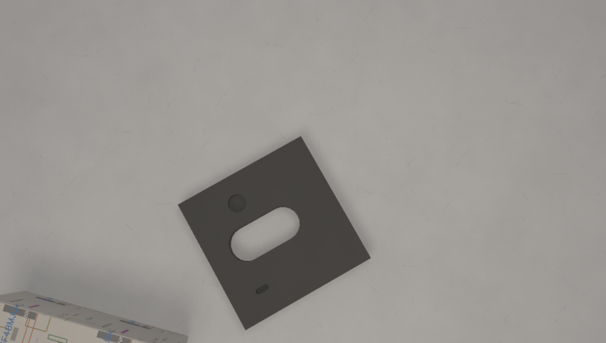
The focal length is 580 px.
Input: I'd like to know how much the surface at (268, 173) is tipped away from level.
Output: 0°.
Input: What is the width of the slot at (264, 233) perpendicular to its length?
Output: 3.0 cm.
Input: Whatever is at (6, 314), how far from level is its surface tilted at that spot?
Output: 0°.
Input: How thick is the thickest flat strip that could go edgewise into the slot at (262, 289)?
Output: 0.5 cm.
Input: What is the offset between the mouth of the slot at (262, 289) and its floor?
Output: 0.9 cm.
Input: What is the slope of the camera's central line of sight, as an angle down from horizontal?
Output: 83°.
